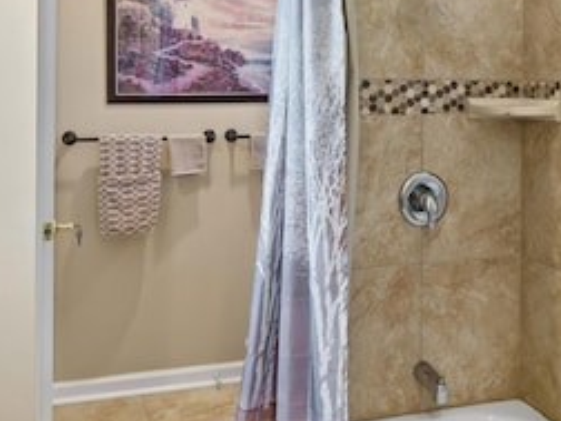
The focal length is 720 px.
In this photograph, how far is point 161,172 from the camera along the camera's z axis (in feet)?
11.0

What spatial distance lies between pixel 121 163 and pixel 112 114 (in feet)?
0.82

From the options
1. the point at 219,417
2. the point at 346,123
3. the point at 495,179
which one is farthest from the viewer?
the point at 219,417

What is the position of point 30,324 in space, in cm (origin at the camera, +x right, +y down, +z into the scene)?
(-74, 33, 221)

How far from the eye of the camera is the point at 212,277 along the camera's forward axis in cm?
352

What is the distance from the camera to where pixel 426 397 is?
2.22 m

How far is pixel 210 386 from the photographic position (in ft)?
11.6

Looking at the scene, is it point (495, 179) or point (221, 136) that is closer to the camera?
point (495, 179)

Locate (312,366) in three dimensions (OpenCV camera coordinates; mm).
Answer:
(86, 396, 1869)

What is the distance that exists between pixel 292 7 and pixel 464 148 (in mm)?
712

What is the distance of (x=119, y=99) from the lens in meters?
3.28

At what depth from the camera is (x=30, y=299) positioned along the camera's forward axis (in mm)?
2211

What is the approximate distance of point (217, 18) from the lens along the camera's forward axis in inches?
132

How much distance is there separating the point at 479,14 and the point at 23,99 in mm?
1391

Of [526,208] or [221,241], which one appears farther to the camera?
[221,241]

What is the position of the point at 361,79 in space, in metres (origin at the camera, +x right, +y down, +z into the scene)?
(0.24, -0.39, 2.09)

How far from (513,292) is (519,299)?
0.10ft

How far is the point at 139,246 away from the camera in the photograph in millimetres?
3407

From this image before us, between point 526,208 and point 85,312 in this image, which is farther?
point 85,312

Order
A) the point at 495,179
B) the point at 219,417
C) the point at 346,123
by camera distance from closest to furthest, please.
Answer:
the point at 346,123, the point at 495,179, the point at 219,417

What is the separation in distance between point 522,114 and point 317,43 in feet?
2.03

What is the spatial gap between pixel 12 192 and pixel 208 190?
4.50ft

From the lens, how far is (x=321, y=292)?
1.82 metres
